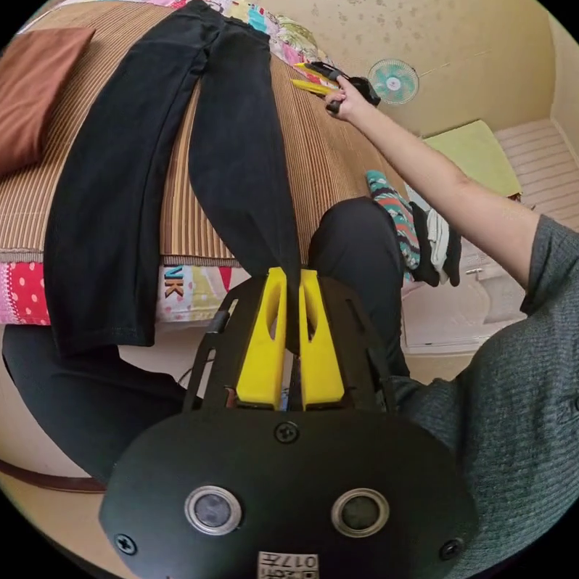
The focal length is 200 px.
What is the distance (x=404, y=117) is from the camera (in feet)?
4.343

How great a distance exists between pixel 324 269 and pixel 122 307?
297 millimetres

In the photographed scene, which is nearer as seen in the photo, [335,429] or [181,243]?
[335,429]

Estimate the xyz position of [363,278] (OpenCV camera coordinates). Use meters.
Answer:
(0.119, -0.016, 0.315)

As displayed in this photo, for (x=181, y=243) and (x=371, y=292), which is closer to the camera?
(x=181, y=243)

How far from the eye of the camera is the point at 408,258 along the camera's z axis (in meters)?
0.702

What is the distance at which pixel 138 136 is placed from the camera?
6.94 inches

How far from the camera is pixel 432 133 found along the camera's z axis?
57.51 inches

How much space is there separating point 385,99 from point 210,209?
159.0 centimetres

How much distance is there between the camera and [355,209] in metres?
0.340

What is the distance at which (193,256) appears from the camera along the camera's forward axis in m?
0.235

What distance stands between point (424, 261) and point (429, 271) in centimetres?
6.1

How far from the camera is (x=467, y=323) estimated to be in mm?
1812

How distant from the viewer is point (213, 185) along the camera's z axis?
235 mm

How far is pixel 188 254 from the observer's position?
232 mm

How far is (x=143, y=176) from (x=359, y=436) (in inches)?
11.54

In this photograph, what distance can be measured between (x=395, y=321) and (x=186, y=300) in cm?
32.9

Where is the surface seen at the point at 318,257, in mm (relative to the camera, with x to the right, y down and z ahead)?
(51, -57, 360)

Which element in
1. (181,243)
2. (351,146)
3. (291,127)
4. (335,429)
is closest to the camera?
(335,429)

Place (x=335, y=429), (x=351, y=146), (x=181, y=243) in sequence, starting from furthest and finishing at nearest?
1. (x=351, y=146)
2. (x=181, y=243)
3. (x=335, y=429)

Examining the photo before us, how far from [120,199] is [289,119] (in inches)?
19.04

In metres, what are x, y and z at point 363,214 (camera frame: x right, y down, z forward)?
(0.131, -0.132, 0.335)

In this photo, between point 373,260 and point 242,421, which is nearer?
point 242,421
